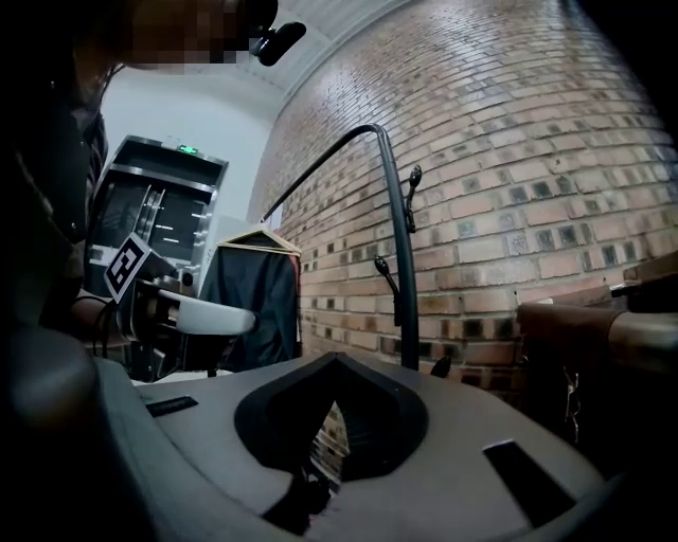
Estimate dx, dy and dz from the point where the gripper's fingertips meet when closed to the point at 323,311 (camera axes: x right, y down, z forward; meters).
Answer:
(-0.058, 0.123, 0.578)

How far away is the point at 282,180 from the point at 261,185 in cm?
89.4

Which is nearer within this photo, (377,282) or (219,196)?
(377,282)

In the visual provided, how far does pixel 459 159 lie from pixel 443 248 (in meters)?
0.282

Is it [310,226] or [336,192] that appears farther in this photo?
[310,226]

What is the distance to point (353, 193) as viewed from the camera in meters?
0.649

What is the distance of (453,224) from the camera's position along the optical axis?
363 millimetres

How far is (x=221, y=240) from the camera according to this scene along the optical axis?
725mm

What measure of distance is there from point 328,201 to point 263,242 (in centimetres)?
41.5

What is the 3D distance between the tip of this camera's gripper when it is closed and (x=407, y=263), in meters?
0.168

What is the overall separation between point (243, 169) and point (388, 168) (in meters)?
3.160

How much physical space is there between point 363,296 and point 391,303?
106mm

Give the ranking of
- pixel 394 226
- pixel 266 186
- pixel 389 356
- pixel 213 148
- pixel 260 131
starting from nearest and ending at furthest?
pixel 394 226, pixel 389 356, pixel 266 186, pixel 213 148, pixel 260 131

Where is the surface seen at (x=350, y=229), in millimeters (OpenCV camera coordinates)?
(46, -170, 636)

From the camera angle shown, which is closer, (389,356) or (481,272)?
(481,272)

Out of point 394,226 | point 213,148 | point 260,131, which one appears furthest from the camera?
point 260,131

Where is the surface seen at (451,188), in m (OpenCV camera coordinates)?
(0.318, -0.232, 0.369)

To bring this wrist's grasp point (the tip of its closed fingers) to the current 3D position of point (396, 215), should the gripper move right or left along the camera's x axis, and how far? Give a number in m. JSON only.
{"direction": "right", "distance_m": 0.099}

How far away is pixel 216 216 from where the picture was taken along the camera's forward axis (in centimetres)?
201.4

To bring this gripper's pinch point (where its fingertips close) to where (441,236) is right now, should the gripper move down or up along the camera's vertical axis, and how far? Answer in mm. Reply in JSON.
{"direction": "up", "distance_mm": 147}

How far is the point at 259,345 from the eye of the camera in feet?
2.252

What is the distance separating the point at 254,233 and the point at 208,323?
2.636 feet

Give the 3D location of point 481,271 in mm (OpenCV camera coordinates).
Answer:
(337, 0, 307)

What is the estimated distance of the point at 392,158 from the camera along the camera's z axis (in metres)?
0.265

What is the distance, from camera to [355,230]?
24.20 inches

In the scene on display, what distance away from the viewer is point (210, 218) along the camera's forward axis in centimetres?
194.7

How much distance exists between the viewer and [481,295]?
30.1cm
